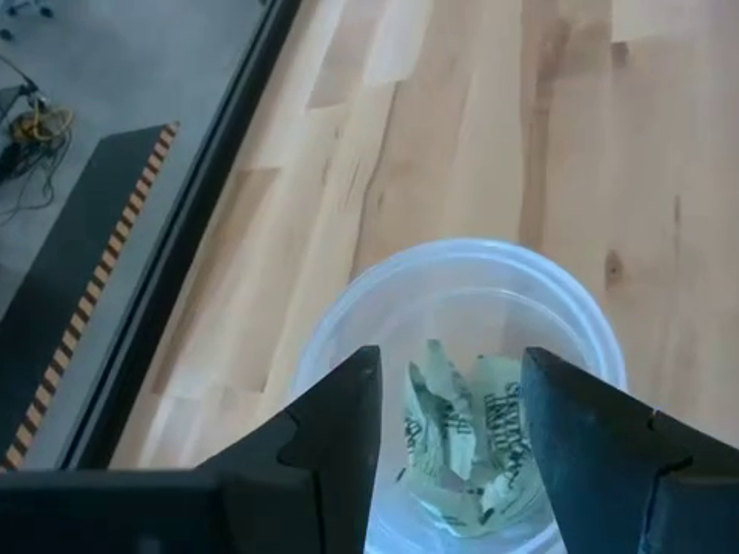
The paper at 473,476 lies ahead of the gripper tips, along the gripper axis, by 5.6 centimetres.
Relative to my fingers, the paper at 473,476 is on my right.
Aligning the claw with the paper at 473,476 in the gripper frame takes 1.5 centimetres right and 7.9 centimetres down.
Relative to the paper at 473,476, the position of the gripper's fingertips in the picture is higher.
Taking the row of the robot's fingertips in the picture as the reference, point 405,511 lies below it.
